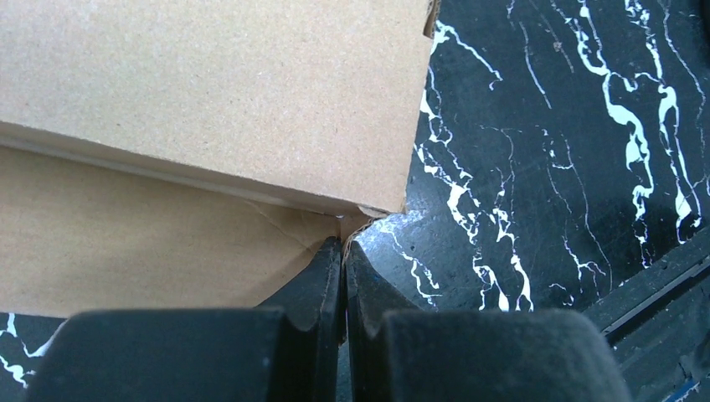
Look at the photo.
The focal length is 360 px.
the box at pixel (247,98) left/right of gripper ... left
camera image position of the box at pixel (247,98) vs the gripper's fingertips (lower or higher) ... higher
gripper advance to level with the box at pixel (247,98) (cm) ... 1
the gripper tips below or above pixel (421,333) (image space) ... above
